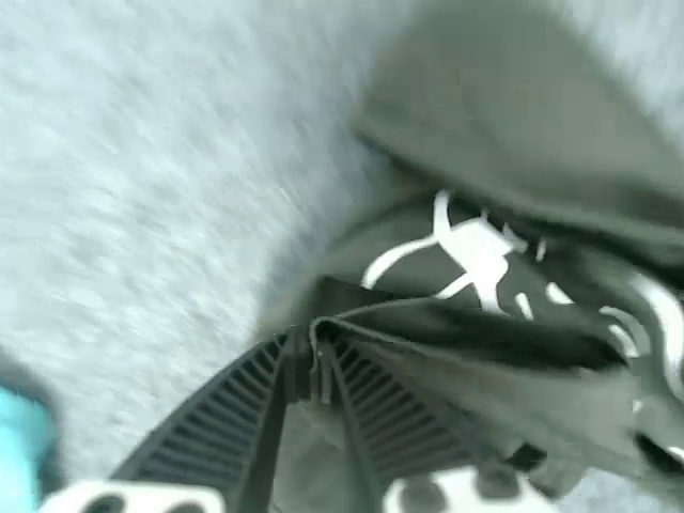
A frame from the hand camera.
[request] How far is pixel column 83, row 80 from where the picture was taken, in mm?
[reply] Looks like 179 mm.
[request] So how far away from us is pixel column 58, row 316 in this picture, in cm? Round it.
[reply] Roughly 20 cm from the viewpoint.
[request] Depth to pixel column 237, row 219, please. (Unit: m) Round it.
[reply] About 0.19 m from the camera.
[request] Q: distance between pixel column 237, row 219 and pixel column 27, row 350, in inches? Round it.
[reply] I get 4 in.
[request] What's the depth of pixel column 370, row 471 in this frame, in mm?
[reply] It's roughly 81 mm from the lens.
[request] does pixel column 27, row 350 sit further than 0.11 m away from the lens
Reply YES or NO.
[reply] YES
